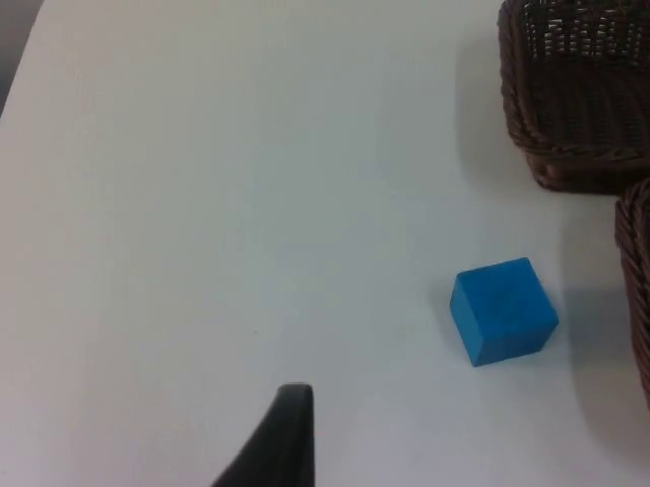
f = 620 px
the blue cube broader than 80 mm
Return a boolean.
false
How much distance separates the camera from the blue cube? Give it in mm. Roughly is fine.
It's 394 mm away.
